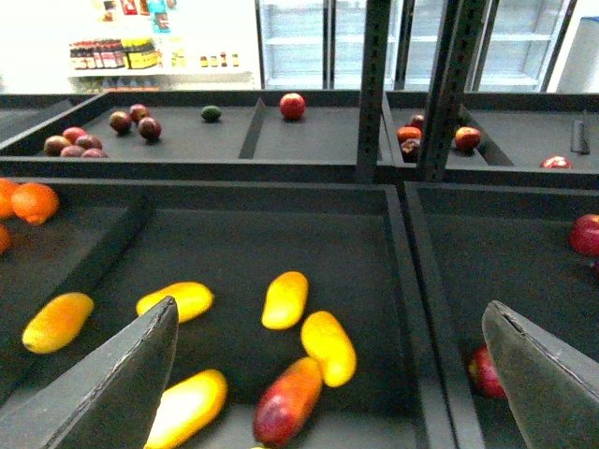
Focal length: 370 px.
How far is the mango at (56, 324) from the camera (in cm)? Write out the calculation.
Physical span ≈ 12.5 cm
Edges: (31, 350), (86, 294)
Span in the image = √((86 - 31)² + (350 - 294)²) = 78 px
Distance from the camera = focal length × physical span / span in the image = 370 × 12.5 / 78 = 59.3 cm
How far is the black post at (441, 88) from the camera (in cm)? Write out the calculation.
Physical span ≈ 6.7 cm
Edges: (430, 86), (463, 92)
Span in the image = √((463 - 430)² + (92 - 86)²) = 34 px
Distance from the camera = focal length × physical span / span in the image = 370 × 6.7 / 34 = 72.9 cm
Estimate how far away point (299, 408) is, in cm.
44.2
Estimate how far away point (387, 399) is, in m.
0.499
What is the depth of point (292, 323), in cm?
59.3
